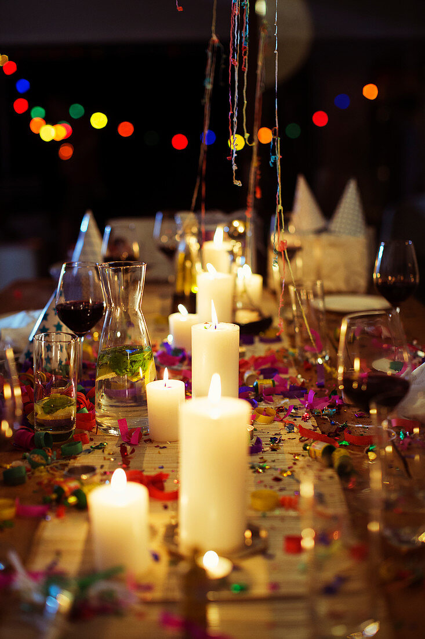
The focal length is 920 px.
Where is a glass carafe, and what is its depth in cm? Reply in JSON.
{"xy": [122, 349], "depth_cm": 127.2}
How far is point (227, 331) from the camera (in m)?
1.207
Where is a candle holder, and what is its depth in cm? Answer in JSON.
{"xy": [243, 551], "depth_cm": 95.3}
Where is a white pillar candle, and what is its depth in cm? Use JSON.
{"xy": [213, 473], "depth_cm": 93.9}
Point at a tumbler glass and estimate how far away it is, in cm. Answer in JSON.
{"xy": [55, 383], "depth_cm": 122.9}
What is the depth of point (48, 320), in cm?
150.2
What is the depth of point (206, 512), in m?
0.943
